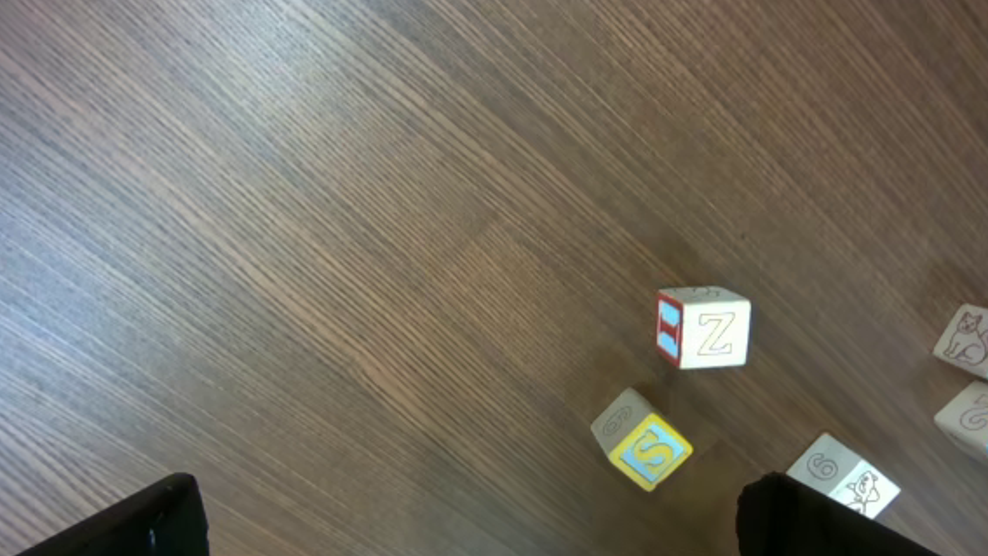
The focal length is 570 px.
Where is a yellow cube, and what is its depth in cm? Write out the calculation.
Pixel: (645, 445)
Endpoints: (608, 410), (669, 472)
Size in the image = √((669 - 608)² + (472 - 410)²) = 87 px
Physical size ≈ 3.9 cm
Distance = focal length × physical size / size in the image = 570 × 3.9 / 87 = 25.6 cm
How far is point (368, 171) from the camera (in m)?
0.24
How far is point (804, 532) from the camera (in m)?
0.08
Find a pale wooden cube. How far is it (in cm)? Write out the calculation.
Pixel: (703, 323)
Endpoints: (657, 327), (748, 327)
Size in the image = 748 - 657 = 91 px
Physical size ≈ 3.8 cm
Distance = focal length × physical size / size in the image = 570 × 3.8 / 91 = 23.8 cm
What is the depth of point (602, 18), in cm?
23.9
